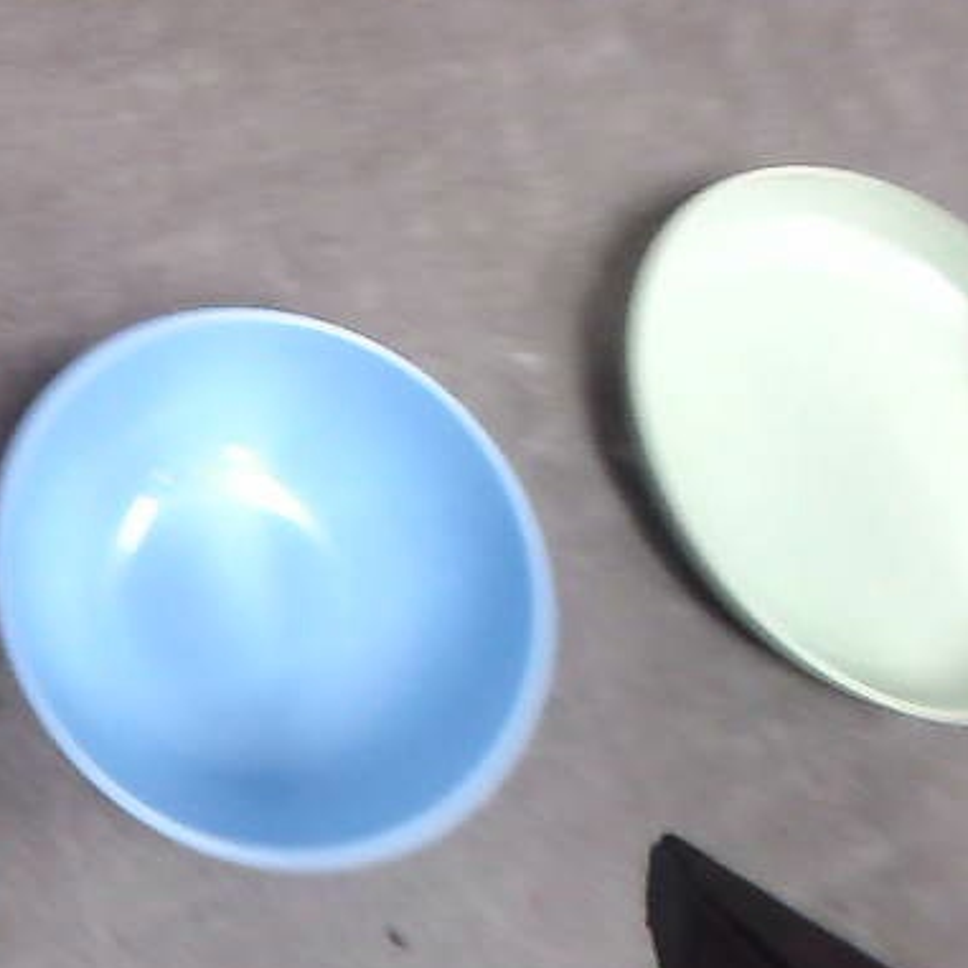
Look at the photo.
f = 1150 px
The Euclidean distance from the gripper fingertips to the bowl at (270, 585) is 0.206 meters.
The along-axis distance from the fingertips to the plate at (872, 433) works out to 0.308 meters.
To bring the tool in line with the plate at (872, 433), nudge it right.
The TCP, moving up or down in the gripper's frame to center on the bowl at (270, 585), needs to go 0.040 meters down.
